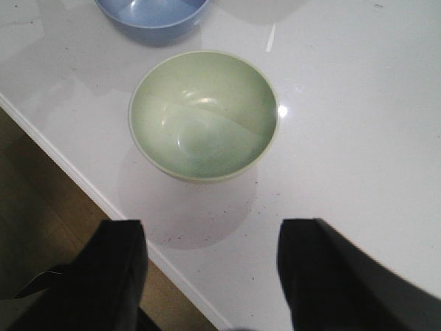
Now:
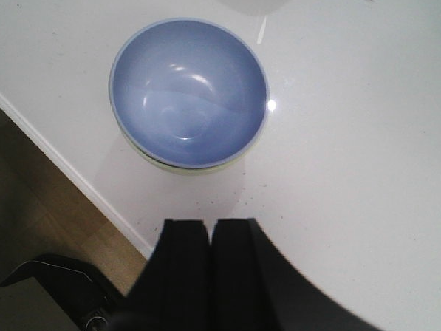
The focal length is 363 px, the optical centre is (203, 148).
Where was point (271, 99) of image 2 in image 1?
[282, 106]
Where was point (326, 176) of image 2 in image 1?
[339, 184]
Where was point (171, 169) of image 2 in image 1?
[184, 180]
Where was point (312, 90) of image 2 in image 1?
[323, 97]
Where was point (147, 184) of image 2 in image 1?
[160, 195]
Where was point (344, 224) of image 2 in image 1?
[359, 232]
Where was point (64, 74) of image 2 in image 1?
[77, 89]
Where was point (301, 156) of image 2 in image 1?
[313, 163]
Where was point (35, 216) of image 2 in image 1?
[50, 227]
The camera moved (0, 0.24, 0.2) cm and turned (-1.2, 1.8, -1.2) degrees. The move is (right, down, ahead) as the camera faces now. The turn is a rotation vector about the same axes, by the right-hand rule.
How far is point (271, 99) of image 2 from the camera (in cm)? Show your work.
In image 1: (282, 106)
Lens distortion: small
Without the rotation = (282, 106) rotated by (1.2, -1.8, 1.2) degrees = (271, 100)
Disparity in y = 100 - 99 = 1 px, too small to triangulate
Estimated depth ~ 39.0 cm
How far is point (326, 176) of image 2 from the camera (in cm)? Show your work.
In image 1: (339, 184)
Lens distortion: small
Without the rotation = (339, 184) rotated by (1.2, -1.8, 1.2) degrees = (325, 179)
Disparity in y = 179 - 176 = 3 px, too small to triangulate
Estimated depth ~ 35.6 cm
